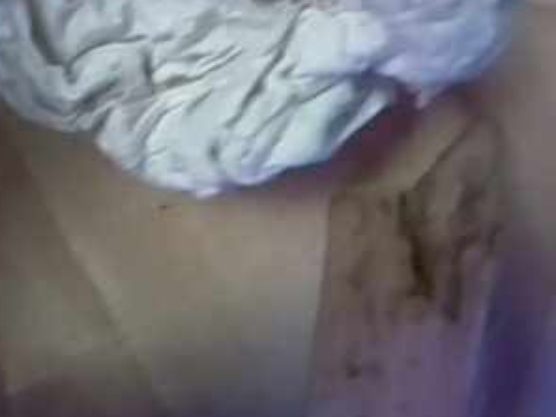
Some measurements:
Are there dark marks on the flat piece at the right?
Yes, it has dark brown marks on it.

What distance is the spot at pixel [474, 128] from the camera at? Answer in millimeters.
72

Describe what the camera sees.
A crumpled white wad, like paper or thin cloth, fills much of the top of the view. At the lower right is a flat, pinkish-brown piece with an uneven top edge and dark stains. Both are against a plain tan surface, and the picture is blurry.

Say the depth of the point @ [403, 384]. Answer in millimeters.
67

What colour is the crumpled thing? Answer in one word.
White

